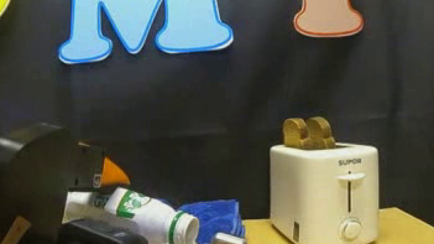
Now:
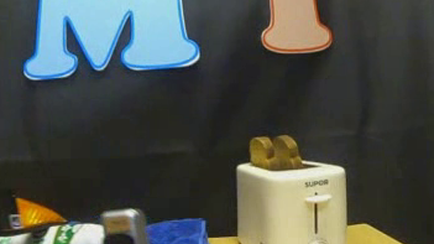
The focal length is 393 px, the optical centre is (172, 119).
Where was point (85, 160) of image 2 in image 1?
[121, 142]
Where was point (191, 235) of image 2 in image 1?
[225, 216]
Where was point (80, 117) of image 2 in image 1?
[116, 99]
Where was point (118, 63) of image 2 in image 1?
[152, 47]
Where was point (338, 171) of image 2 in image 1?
[370, 151]
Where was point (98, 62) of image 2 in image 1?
[132, 45]
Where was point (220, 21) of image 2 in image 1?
[253, 6]
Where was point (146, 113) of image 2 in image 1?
[181, 96]
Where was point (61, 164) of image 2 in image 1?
[96, 146]
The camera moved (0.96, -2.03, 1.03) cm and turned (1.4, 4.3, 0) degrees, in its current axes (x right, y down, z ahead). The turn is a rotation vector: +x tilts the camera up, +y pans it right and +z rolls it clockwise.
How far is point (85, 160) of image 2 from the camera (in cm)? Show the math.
Match in image 1: (121, 142)
Lens distortion: too large to triangulate
Depth ≈ 75.4 cm
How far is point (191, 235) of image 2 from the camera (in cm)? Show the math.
Match in image 1: (225, 216)
Lens distortion: too large to triangulate
Depth ≈ 61.7 cm
